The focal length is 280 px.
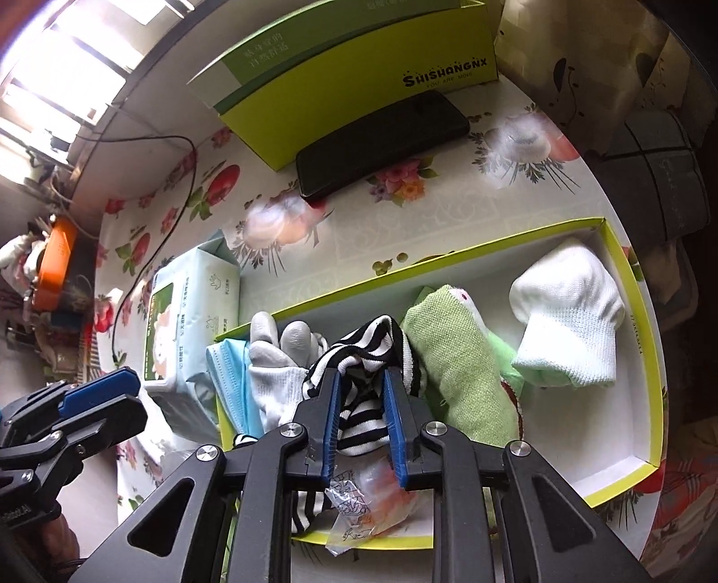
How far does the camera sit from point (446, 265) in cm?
14.5

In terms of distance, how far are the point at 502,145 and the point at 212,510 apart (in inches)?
10.74

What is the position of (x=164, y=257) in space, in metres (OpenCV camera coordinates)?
(-0.293, -0.072, 0.339)

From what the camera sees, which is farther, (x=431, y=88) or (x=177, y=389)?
(x=431, y=88)

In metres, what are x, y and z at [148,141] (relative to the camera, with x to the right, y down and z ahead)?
(-0.378, -0.296, 0.322)

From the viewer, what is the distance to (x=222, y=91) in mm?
164

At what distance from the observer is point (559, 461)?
0.11m

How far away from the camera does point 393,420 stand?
0.287 feet

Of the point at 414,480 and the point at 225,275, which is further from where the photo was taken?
the point at 225,275

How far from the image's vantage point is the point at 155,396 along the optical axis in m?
0.18

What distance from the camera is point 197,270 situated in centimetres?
19.4

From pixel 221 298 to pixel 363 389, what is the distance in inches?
6.02

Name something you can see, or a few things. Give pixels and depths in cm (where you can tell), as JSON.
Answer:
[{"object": "black-and-white striped sock", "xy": [364, 372], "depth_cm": 12.3}, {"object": "green sock", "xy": [462, 354], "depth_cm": 10.0}, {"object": "white sock", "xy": [570, 323], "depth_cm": 10.3}, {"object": "grey-and-white glove", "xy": [274, 359], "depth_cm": 14.8}, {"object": "blue face mask", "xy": [234, 386], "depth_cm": 17.6}, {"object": "shallow yellow-green tray", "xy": [642, 315]}]

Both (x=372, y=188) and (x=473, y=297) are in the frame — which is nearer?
(x=473, y=297)

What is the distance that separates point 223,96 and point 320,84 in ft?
0.29

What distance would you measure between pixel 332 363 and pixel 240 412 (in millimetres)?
102

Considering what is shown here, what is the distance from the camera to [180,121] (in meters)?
0.32

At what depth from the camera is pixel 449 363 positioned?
4.04 inches
